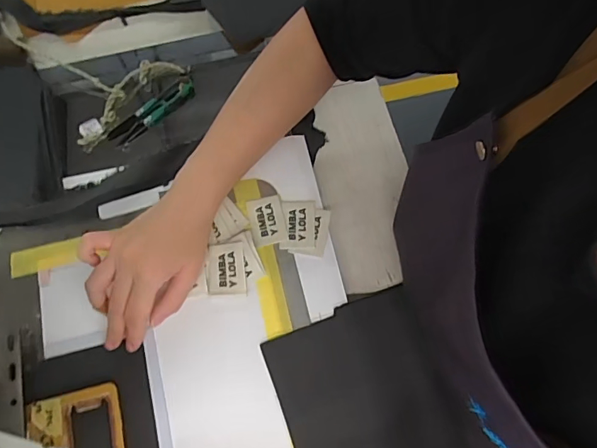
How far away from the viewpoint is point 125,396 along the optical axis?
393 mm

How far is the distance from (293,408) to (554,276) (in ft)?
0.795

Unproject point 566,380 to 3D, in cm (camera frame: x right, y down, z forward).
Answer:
(15.3, 8.9, 25.6)

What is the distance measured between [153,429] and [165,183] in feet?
0.748

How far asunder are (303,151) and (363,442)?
28.3 cm

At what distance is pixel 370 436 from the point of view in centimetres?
38.9

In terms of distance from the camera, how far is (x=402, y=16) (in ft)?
1.074

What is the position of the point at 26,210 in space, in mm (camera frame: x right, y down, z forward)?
(-261, -13, 432)

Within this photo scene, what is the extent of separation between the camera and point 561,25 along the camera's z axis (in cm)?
23.3

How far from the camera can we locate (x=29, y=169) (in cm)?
44.2

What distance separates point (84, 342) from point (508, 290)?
0.353 m

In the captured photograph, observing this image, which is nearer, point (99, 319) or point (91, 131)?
point (99, 319)

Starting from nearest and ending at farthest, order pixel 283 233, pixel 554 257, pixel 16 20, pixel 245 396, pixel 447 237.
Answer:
pixel 554 257 → pixel 447 237 → pixel 245 396 → pixel 283 233 → pixel 16 20

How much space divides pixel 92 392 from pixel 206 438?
0.106 metres

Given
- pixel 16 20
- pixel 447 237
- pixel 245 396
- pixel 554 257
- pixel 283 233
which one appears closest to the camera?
pixel 554 257

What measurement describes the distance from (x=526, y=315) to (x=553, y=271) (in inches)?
1.40

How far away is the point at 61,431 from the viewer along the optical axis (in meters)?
0.380

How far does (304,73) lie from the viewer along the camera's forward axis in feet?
1.337

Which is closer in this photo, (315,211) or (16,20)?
(315,211)

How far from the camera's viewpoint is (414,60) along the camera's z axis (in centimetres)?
33.0

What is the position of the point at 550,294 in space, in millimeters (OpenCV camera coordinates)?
(149, 42, 265)

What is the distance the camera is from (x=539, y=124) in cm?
24.8

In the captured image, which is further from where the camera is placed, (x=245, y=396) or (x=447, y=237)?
(x=245, y=396)
